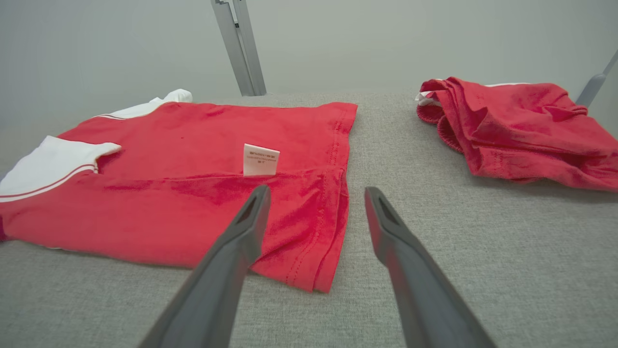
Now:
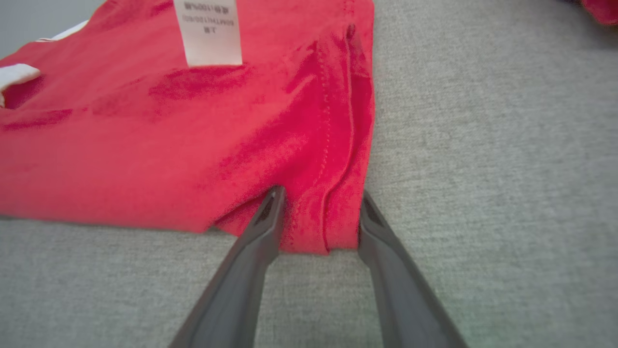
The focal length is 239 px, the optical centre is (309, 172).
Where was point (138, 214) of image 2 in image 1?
[194, 261]
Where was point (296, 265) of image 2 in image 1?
[291, 299]
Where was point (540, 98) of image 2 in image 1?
[434, 213]
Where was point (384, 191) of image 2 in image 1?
[344, 259]
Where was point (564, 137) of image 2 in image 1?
[443, 236]
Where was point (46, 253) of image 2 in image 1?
[116, 283]
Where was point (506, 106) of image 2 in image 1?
[415, 216]
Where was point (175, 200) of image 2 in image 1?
hidden
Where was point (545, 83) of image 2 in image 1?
[438, 205]
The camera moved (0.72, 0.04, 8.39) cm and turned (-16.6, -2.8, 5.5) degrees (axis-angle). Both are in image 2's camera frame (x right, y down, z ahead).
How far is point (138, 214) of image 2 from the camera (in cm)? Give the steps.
Match in image 1: (194, 261)
Lens distortion: small
Corrected for the turn = (194, 261) rotated by (16.6, 2.8, -5.5) degrees = (220, 196)
Parallax in x = 220 - 138 = 82 px
Pixels from centre = 220 - 309 = -89 px
Depth = (focal length * move right - pixels from centre * move ahead) / parallax = (239 * 0.72 - (-89) * 8.39) / 82 = (172.08 - (-746.71)) / 82 = 918.79 / 82 = 11.2 cm
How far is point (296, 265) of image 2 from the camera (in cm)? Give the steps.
Match in image 1: (291, 299)
Lens distortion: small
Corrected for the turn = (291, 299) rotated by (16.6, 2.8, -5.5) degrees = (312, 221)
Parallax in y = 221 - 265 = -44 px
Pixels from centre = 221 - 172 = 49 px
Depth = (focal length * move down - pixels from centre * move ahead) / parallax = (239 * 0.04 - 49 * 8.39) / (-44) = (9.56 - 411.11) / (-44) = -401.55 / (-44) = 9.1 cm
